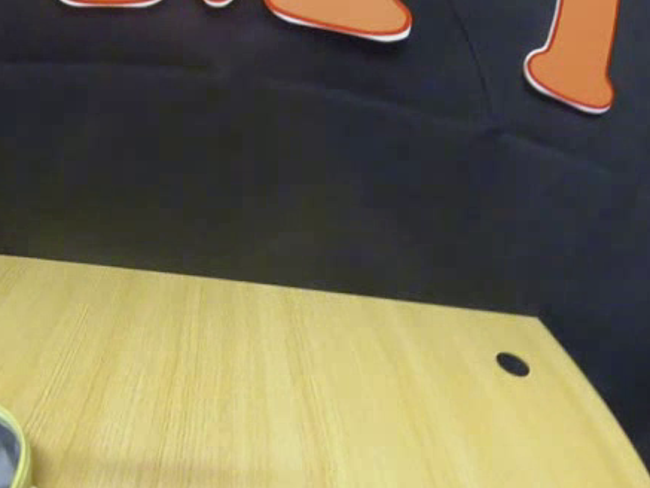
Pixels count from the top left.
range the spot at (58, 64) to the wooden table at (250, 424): 47.4 cm
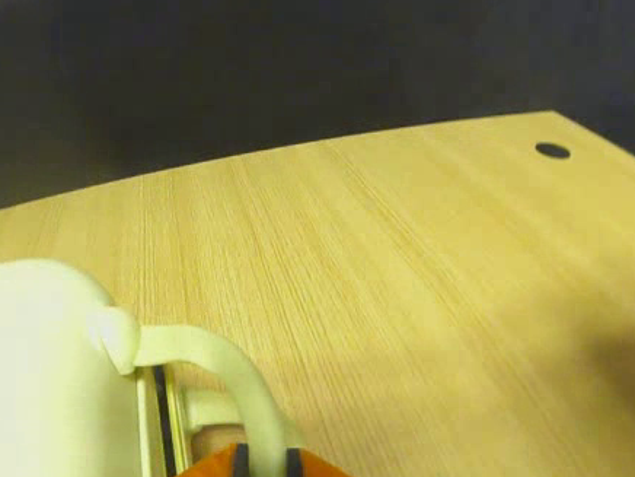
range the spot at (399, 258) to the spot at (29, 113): 46.5 cm
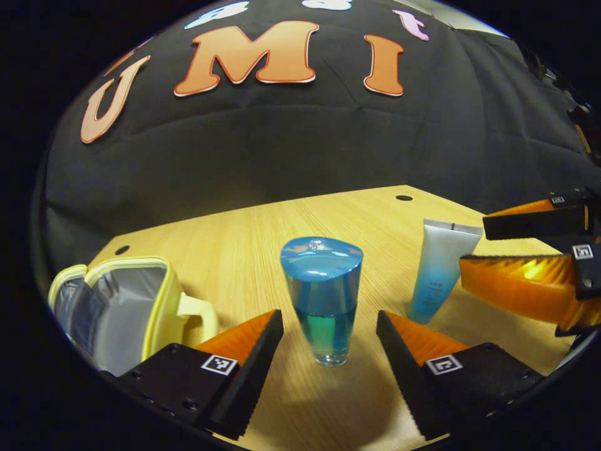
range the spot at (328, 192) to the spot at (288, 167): 16.3 cm
